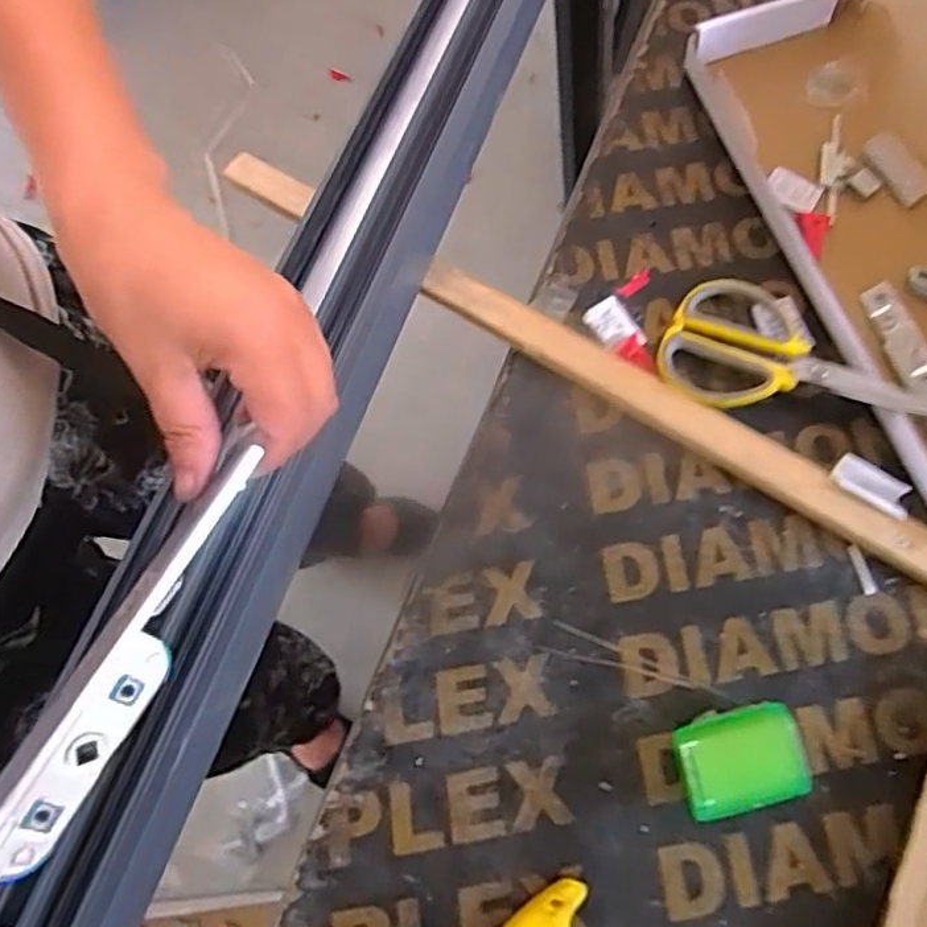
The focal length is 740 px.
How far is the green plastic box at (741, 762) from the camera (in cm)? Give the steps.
Edge pixels: (679, 776), (804, 743)
Physical span ≈ 6.8 cm
Apparent span = √((804 − 679)² + (776 − 743)²) = 129 px
Distance = focal length × physical span / apparent span = 740 × 6.8 / 129 = 39.0 cm
